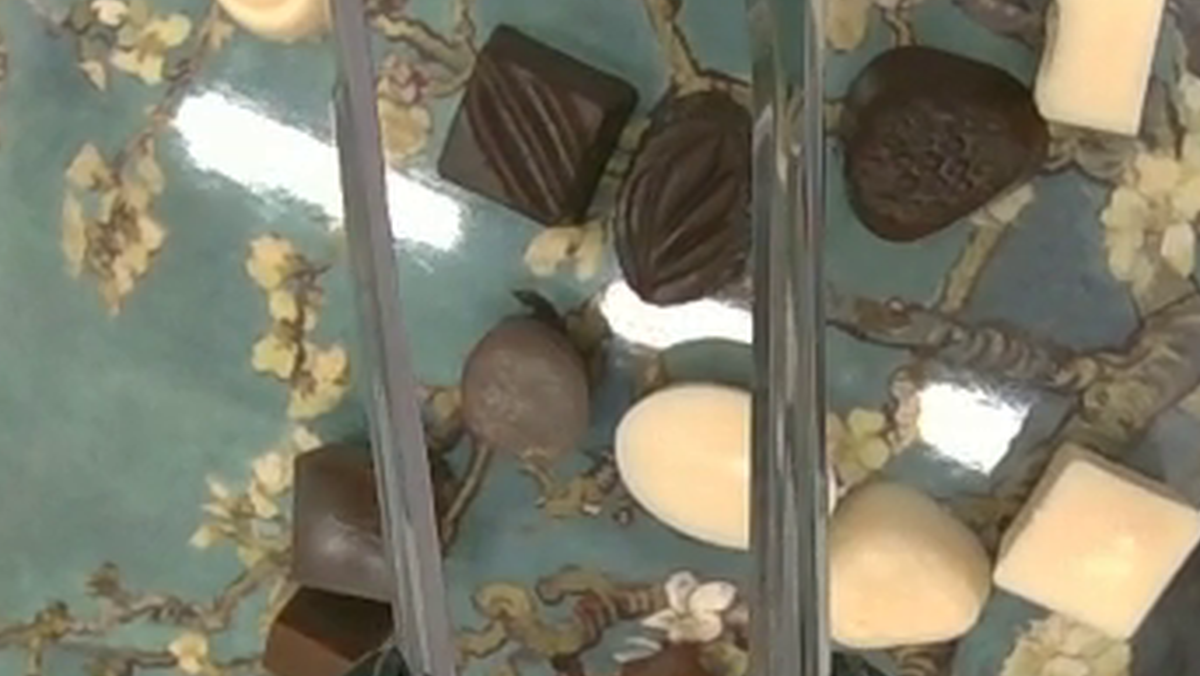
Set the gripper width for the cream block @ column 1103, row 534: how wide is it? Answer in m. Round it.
approximately 0.03 m

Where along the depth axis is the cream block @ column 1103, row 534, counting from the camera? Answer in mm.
approximately 235 mm

